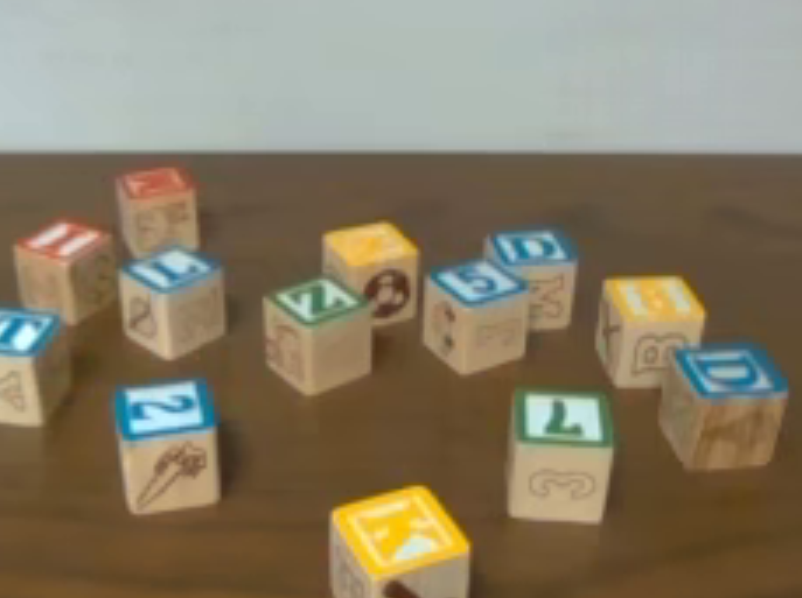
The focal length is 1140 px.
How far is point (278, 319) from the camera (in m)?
0.42
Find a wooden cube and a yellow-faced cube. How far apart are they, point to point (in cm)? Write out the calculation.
Wooden cube: at (401, 554), depth ~ 30.4 cm
Yellow-faced cube: at (649, 305), depth ~ 41.6 cm
Difference in the image plane ~ 12.3 cm
Depth difference = 41.6 - 30.4 = 11.2 cm
Total distance = sqrt(difference in the image plane**2 + depth difference**2) = sqrt(12.3**2 + 11.2**2) = 16.6 cm
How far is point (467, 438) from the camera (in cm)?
39.6
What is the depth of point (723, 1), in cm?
56.2
